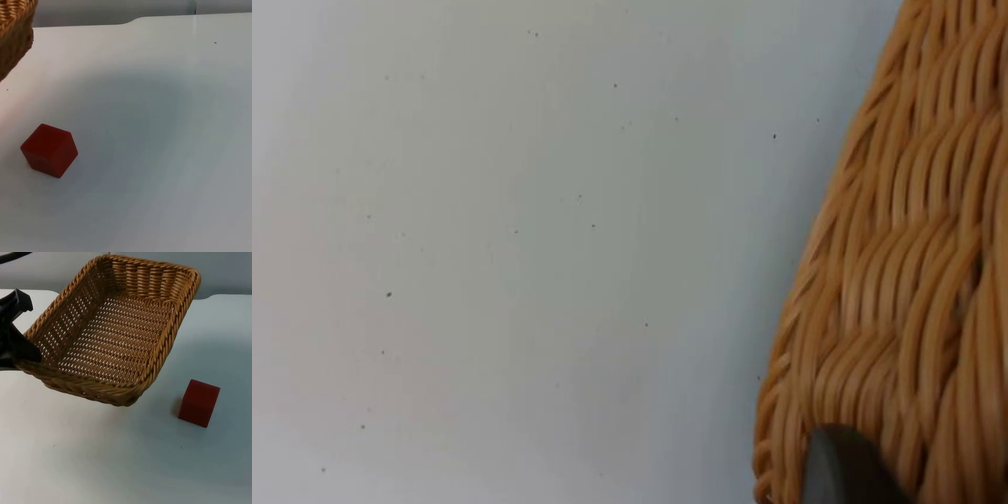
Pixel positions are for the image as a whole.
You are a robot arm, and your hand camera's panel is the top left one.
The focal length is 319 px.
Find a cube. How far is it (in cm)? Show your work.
Location: (50, 149)
Opposite edges: (31, 135), (69, 164)
Size in the image = √((69 - 31)² + (164 - 135)²) = 48 px
Physical size ≈ 6.7 cm
Depth = focal length · physical size / size in the image = 319 · 6.7 / 48 = 44.5 cm
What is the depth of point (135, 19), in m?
0.75
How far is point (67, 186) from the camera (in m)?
0.45
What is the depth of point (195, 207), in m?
0.42
